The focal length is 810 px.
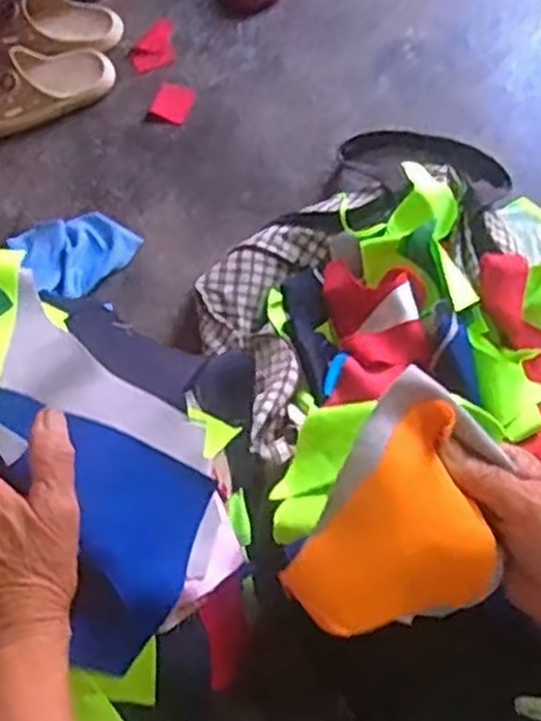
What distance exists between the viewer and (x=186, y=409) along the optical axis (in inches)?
18.82

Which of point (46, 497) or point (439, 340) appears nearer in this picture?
point (46, 497)

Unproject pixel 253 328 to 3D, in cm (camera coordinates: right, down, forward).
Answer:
(-2.0, -3.7, 95.0)

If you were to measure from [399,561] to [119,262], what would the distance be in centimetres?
70.4

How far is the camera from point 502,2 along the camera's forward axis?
1202 mm

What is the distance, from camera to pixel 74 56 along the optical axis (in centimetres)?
110.7

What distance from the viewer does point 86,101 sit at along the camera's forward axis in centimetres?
111.1

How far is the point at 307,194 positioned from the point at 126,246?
0.25 metres

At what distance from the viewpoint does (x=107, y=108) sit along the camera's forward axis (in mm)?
1119

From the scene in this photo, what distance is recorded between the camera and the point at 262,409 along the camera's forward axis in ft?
2.61

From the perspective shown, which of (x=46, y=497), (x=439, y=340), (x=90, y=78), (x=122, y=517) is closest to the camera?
(x=46, y=497)

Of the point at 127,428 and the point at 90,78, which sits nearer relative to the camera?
the point at 127,428

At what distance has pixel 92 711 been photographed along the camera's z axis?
423 mm

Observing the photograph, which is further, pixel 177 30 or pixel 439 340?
pixel 177 30

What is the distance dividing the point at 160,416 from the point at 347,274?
1.742ft

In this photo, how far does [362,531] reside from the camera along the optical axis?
39.7 centimetres

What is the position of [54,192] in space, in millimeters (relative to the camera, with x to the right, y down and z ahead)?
(-285, -222, 1064)

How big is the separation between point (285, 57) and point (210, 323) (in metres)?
0.46

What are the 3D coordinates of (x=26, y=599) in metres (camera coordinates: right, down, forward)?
(-0.114, 0.112, 0.374)

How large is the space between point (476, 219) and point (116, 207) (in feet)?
1.49

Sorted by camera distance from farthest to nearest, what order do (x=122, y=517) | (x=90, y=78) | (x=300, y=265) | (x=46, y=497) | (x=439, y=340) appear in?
(x=90, y=78)
(x=300, y=265)
(x=439, y=340)
(x=122, y=517)
(x=46, y=497)

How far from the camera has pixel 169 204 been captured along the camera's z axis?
104.8 centimetres

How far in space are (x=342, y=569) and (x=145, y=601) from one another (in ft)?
0.37
